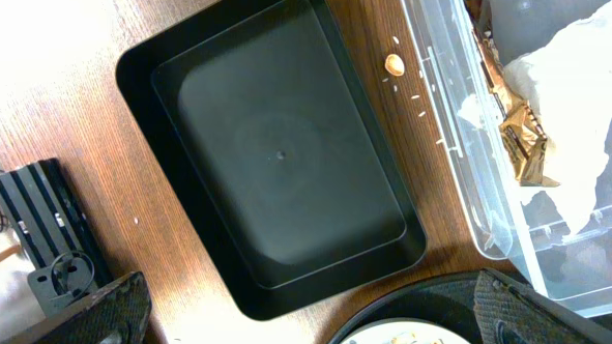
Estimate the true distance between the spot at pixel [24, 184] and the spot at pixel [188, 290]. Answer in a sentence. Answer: The spot at pixel [188, 290] lies at a distance from the spot at pixel [24, 184] of about 19.2cm.
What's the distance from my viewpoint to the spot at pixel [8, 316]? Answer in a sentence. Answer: From where the picture was taken, the spot at pixel [8, 316] is about 37.4cm away.
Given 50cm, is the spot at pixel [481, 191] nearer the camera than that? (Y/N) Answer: Y
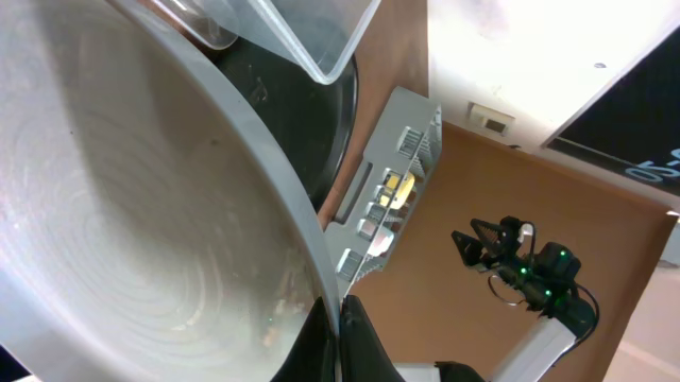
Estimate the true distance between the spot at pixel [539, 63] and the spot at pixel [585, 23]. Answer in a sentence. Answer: The spot at pixel [585, 23] lies at a distance from the spot at pixel [539, 63] of about 14.0cm.
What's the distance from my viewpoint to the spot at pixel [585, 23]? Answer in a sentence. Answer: From where the picture was taken, the spot at pixel [585, 23] is about 54.3cm away.
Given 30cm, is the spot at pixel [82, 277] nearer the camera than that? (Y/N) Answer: Y
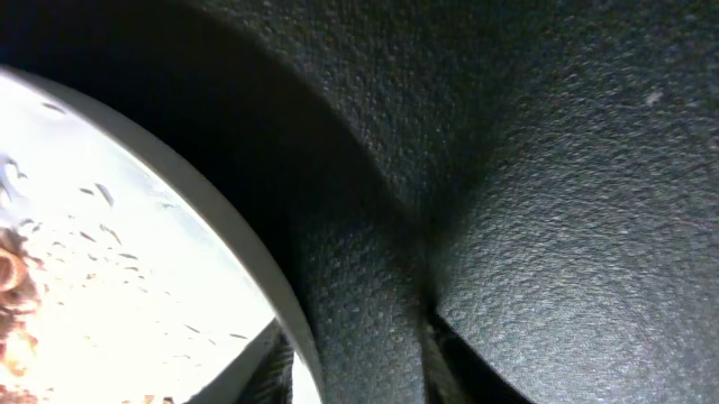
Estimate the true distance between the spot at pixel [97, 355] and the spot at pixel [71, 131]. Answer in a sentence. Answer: The spot at pixel [71, 131] lies at a distance from the spot at pixel [97, 355] of about 7.6cm.
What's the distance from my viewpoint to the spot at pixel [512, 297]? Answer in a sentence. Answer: From where the picture was taken, the spot at pixel [512, 297] is about 8.7cm away.
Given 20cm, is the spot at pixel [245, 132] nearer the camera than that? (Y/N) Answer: Y
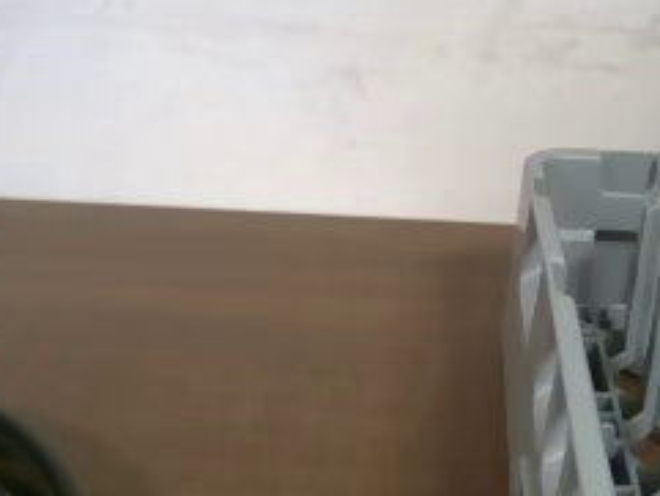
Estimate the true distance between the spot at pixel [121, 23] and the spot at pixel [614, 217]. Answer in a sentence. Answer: The spot at pixel [614, 217] lies at a distance from the spot at pixel [121, 23] of about 33.6cm.
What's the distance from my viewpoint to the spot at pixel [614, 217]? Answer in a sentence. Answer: From where the picture was taken, the spot at pixel [614, 217] is about 43.6cm away.
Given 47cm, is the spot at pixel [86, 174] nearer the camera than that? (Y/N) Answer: N
